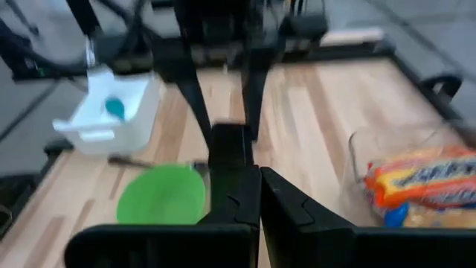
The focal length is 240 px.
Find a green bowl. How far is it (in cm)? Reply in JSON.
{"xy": [162, 198], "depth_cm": 37.1}
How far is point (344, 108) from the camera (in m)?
0.495
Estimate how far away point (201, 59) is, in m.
0.199
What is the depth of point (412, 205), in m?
0.216
